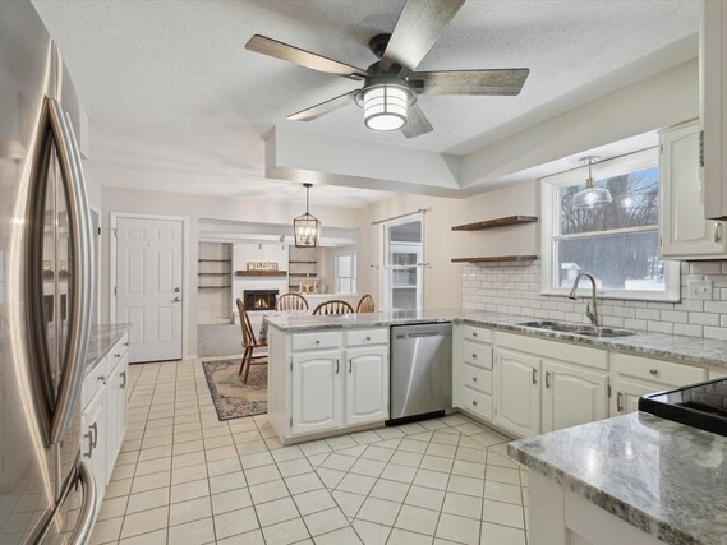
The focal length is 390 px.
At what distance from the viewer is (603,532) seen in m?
0.74

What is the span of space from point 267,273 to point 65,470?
33.6ft

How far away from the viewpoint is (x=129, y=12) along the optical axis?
5.84 ft

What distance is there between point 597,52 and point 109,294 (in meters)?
5.76

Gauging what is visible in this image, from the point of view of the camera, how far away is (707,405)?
1.05 metres

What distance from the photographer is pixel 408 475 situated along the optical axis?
2450mm

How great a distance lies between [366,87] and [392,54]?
263mm

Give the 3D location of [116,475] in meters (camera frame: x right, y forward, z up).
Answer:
(-1.53, 2.45, -1.26)

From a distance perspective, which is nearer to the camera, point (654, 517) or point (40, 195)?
point (654, 517)

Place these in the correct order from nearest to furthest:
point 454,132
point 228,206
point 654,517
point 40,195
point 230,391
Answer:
point 654,517 → point 40,195 → point 454,132 → point 230,391 → point 228,206

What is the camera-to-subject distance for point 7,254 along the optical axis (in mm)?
675

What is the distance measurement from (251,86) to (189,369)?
3.95 metres

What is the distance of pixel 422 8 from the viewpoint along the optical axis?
4.59ft

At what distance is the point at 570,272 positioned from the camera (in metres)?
3.30

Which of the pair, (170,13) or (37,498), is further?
(170,13)

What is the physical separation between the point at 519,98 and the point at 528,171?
76cm

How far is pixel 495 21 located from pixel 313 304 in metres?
6.42

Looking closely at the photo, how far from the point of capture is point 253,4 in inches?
68.5

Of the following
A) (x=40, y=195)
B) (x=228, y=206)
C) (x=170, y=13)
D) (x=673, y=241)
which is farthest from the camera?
(x=228, y=206)

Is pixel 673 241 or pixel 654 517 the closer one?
pixel 654 517

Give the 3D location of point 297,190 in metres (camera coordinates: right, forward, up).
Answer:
(-0.92, 5.50, 1.14)

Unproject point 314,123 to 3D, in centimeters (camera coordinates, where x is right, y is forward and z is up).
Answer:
(-37, 304, 115)

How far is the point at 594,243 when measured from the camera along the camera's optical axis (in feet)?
10.2
